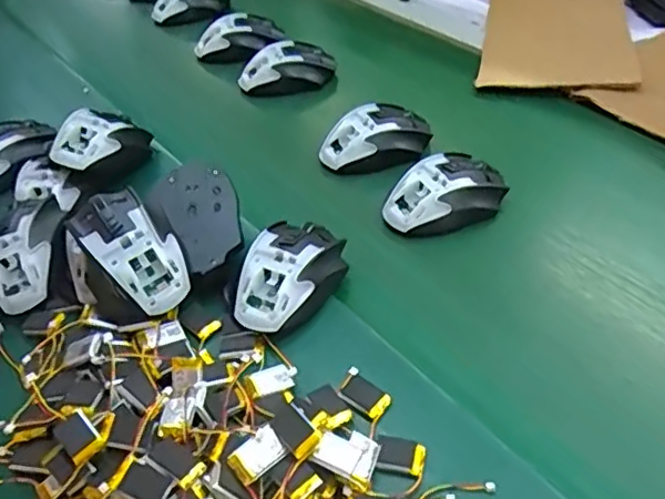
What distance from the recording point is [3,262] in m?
0.52

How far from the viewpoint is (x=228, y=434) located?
388 millimetres

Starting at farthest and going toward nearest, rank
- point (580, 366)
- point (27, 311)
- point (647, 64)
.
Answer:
point (647, 64)
point (27, 311)
point (580, 366)

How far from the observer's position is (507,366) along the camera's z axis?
0.46m

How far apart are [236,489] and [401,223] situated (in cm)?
28.1

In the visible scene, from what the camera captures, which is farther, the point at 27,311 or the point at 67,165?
the point at 67,165

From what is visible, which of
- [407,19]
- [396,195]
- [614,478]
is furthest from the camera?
[407,19]

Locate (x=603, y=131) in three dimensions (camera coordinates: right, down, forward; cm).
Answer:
(28.3, -12.3, 66.8)

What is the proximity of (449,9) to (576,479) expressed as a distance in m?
0.71

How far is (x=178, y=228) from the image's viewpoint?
1.766 feet

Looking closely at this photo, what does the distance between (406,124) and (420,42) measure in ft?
0.84

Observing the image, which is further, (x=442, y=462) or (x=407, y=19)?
(x=407, y=19)

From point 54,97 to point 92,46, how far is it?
0.33m

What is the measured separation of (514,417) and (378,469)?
0.10 metres

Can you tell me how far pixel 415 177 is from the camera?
22.72 inches

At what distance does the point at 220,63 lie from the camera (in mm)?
849

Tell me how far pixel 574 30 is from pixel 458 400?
1.857 ft

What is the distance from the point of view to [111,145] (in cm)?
61.6

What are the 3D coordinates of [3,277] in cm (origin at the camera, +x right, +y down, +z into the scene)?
(-26.6, 2.3, 51.7)

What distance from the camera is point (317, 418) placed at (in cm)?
41.1

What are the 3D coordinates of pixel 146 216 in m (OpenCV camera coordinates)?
(-0.145, -0.025, 0.498)

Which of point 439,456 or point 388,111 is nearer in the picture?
point 439,456

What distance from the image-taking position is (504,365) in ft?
1.50
